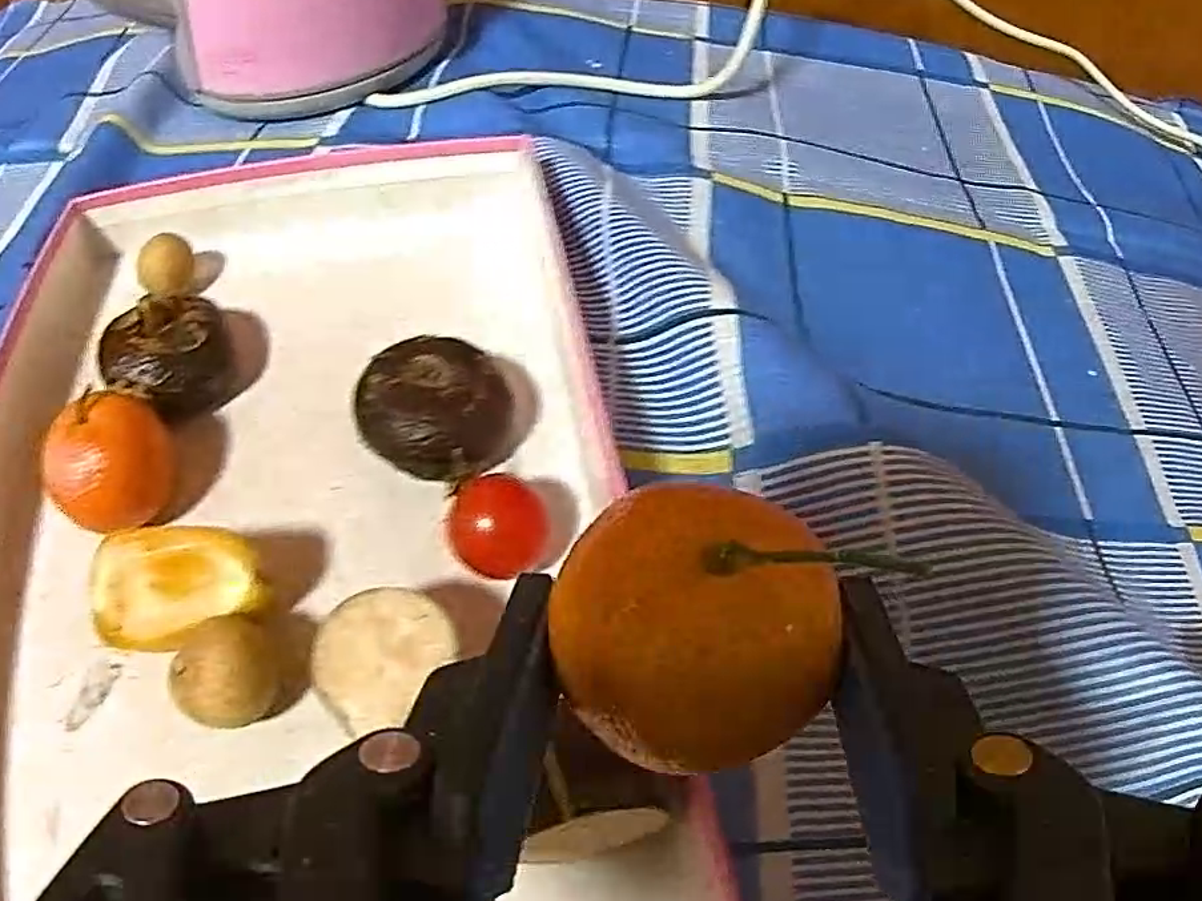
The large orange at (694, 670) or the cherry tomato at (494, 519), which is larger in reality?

The large orange

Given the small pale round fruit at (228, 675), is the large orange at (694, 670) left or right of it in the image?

Right

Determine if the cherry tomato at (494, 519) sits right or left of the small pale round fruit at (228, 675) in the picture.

Right

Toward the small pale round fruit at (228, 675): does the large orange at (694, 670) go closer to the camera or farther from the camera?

Farther

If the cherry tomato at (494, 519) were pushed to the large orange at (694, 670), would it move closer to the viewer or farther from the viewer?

Closer

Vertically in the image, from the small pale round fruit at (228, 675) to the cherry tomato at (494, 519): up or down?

Up

